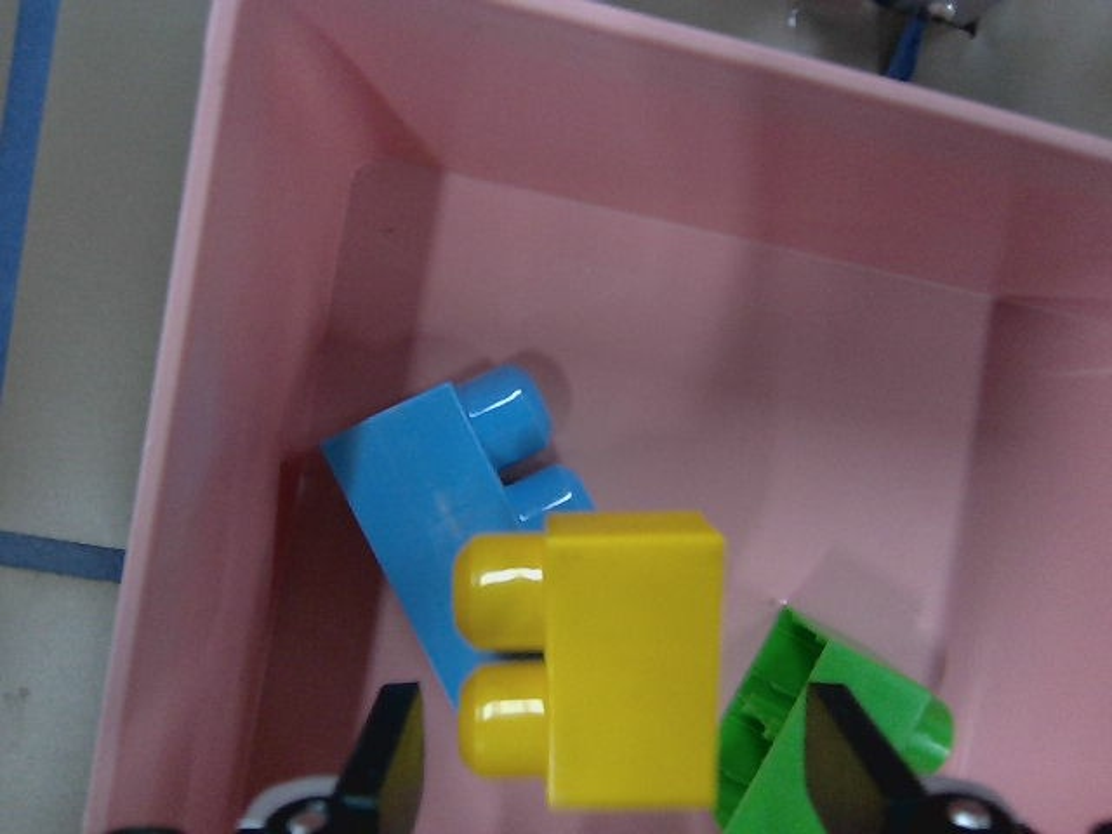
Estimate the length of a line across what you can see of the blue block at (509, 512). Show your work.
Real size ≈ 5.8 cm
Endpoints: (386, 574), (578, 478)
Size in pixels = √((578 - 386)² + (574 - 478)²) = 215 px
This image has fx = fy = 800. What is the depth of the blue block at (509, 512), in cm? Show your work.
Distance = focal length × real size / size in pixels = 800 × 5.8 / 215 = 21.6 cm
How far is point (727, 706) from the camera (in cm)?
25.9
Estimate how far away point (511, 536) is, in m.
0.185
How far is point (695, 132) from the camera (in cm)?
17.5
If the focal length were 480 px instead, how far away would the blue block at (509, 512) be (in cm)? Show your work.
Distance = focal length × real size / size in pixels = 480 × 5.8 / 215 = 12.9 cm
